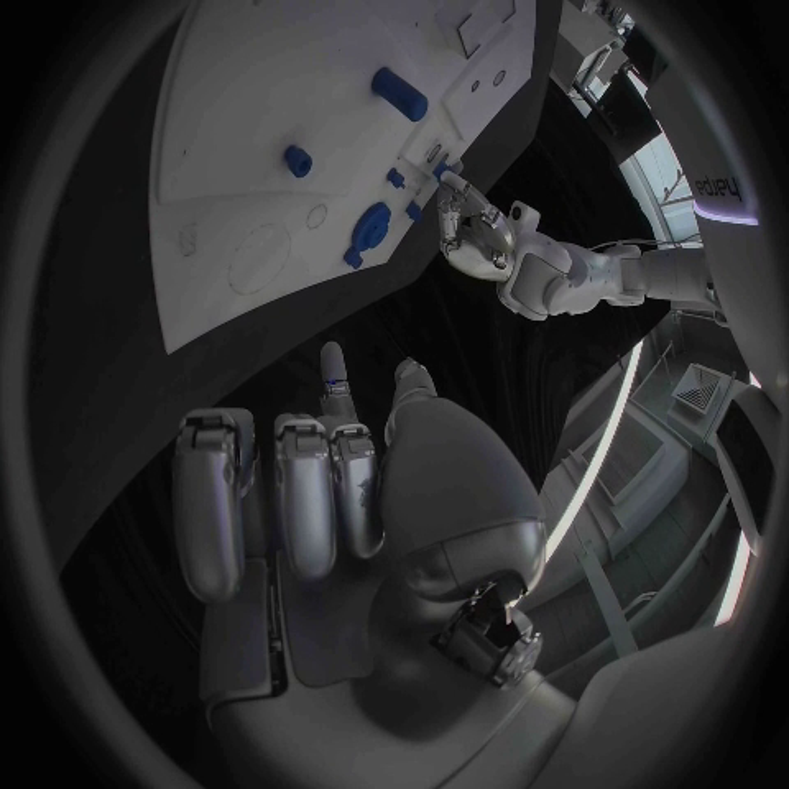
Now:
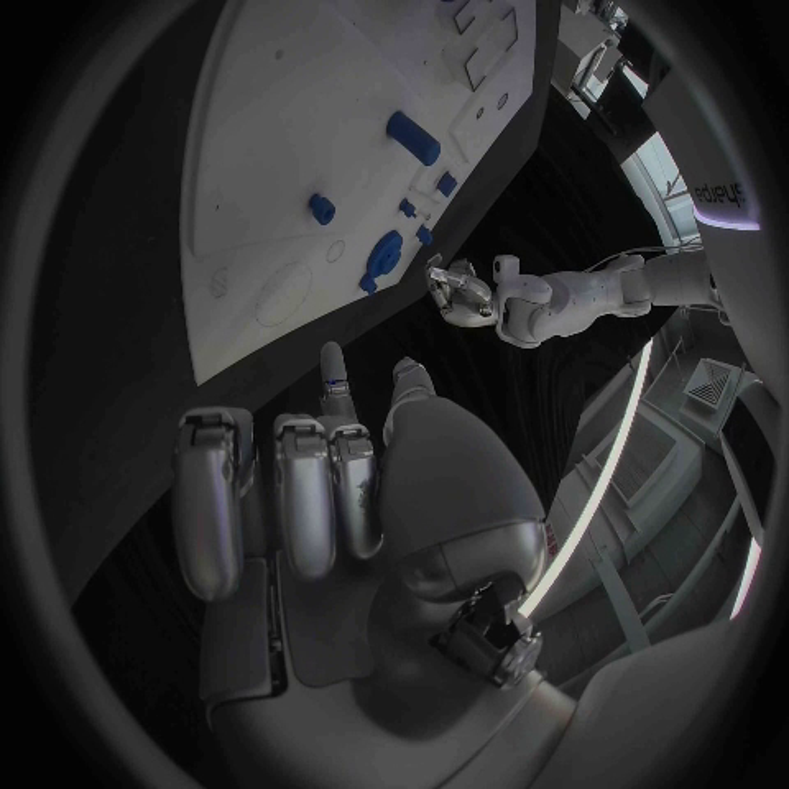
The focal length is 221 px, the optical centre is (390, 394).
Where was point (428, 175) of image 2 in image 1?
[418, 144]
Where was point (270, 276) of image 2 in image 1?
[244, 237]
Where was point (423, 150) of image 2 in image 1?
[409, 103]
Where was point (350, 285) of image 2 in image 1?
[334, 257]
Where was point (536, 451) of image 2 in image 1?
[524, 444]
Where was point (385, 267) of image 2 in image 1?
[372, 241]
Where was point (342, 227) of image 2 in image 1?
[324, 189]
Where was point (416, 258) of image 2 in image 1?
[406, 237]
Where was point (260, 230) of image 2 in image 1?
[231, 181]
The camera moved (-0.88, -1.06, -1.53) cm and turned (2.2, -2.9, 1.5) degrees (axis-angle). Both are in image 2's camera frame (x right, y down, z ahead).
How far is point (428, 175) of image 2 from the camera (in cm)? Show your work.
Same point in image 1: (418, 144)
Lens distortion: too large to triangulate
Estimated depth ≈ 20.2 cm
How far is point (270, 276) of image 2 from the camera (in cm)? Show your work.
Same point in image 1: (244, 237)
Lens distortion: too large to triangulate
Estimated depth ≈ 15.2 cm
